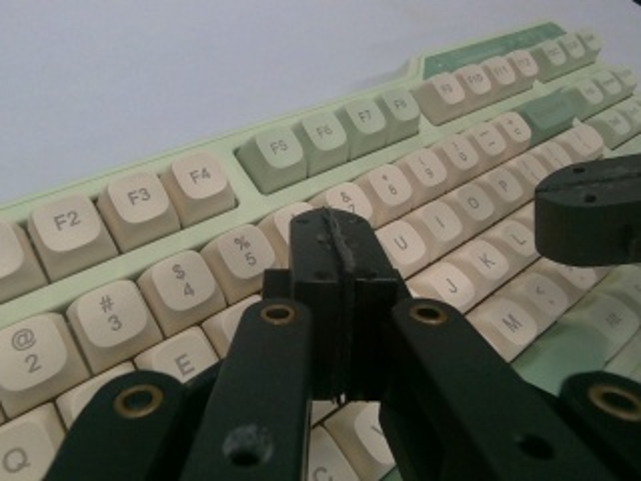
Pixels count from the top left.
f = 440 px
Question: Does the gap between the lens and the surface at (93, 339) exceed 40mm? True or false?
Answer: True.

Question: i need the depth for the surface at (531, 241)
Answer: ~158mm.

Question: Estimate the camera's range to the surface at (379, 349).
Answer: ~80mm.

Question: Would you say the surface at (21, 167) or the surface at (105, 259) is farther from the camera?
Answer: The surface at (21, 167).

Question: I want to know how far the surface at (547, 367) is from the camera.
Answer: ~136mm.

